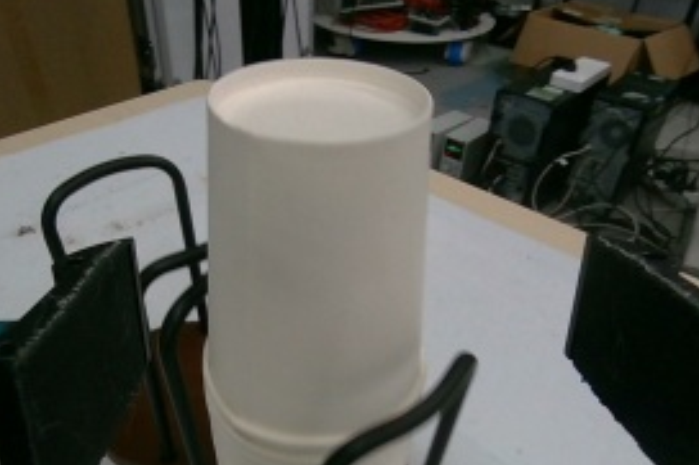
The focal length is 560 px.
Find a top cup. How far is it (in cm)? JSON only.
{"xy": [319, 224], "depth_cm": 12.4}
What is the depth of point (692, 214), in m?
1.64
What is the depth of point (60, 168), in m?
0.53
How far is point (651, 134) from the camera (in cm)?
162.3
